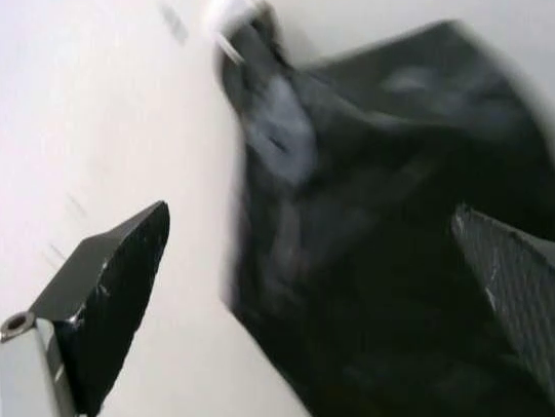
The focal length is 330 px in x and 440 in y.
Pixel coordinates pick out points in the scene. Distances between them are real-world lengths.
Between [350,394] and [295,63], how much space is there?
0.822 ft

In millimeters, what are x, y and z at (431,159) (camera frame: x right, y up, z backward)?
(111, 26, -241)

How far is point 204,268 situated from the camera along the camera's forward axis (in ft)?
1.464

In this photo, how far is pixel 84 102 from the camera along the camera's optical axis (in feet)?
1.368

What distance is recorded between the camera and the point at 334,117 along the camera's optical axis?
26.0 cm

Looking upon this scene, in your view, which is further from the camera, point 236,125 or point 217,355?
point 217,355

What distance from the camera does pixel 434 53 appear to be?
0.792 feet

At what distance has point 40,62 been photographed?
0.418m

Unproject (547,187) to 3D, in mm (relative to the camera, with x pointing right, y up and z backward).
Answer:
(185, 11, -228)

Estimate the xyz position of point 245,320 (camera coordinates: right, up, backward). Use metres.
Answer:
(-0.036, -0.093, -0.368)

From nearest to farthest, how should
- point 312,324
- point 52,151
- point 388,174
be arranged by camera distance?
point 388,174, point 312,324, point 52,151

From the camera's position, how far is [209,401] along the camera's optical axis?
1.767ft

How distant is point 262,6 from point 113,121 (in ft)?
0.739

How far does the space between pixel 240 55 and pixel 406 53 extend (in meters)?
0.137

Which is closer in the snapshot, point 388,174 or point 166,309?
point 388,174

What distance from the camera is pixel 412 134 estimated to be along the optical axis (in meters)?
0.239

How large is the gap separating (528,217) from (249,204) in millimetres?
227

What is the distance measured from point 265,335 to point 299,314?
0.054 meters

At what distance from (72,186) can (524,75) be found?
0.541m

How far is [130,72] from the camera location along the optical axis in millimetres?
382

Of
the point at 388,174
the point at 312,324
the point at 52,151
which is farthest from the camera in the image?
the point at 52,151

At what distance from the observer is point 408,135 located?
0.788 ft

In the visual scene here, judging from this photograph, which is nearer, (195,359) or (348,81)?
(348,81)
